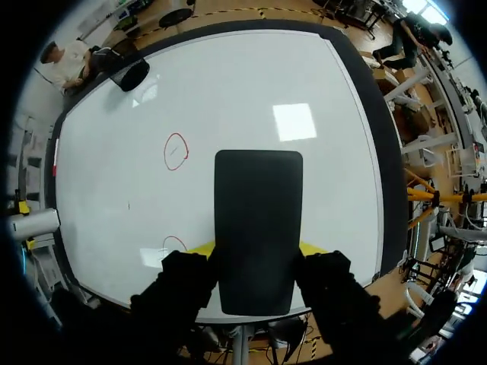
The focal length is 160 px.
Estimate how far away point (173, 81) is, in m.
0.228
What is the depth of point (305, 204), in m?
0.224
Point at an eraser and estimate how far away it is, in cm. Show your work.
Position in the image: (257, 228)
Endpoints: (214, 233), (300, 233)
Span in the image = 300 - 214 = 86 px
True span ≈ 4.9 cm
Depth = focal length * true span / span in the image = 160 * 4.9 / 86 = 9.1 cm
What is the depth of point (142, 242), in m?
0.214
